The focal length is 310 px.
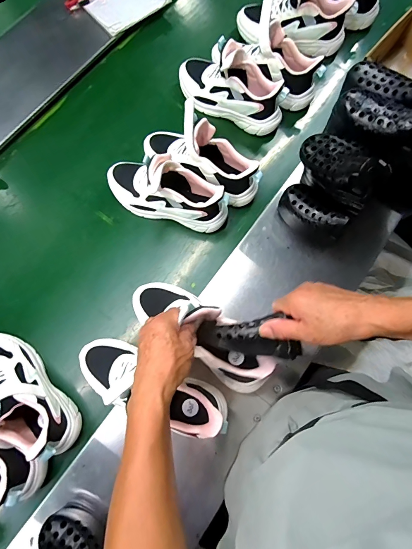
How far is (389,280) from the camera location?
3.325 feet

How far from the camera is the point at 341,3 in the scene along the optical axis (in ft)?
2.335

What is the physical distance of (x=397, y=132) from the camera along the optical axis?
501 millimetres

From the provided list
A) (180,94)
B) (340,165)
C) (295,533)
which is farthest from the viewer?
(180,94)

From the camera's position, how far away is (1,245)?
0.649m

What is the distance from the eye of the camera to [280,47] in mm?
691

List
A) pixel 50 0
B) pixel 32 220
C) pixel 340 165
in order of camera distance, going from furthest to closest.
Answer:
pixel 50 0, pixel 32 220, pixel 340 165

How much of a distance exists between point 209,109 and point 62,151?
1.152 feet

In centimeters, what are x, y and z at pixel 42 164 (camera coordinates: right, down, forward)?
(-36.5, -24.7, 67.9)

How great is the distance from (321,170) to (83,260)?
1.606 ft

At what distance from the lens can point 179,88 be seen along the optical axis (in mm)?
735

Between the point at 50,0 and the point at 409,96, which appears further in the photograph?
the point at 50,0

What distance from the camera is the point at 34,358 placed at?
573 mm

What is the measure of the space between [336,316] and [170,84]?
0.669 metres

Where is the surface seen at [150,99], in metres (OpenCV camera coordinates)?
(-0.132, -0.413, 0.724)

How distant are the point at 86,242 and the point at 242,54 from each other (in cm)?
51.3

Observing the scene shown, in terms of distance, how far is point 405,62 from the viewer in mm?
753

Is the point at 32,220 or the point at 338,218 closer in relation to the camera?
the point at 338,218

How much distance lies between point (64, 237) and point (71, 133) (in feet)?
0.806

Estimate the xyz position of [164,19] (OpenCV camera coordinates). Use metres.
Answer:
(-0.108, -0.669, 0.800)

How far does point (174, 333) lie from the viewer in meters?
0.396

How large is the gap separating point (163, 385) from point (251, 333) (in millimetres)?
143

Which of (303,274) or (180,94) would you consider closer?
(303,274)
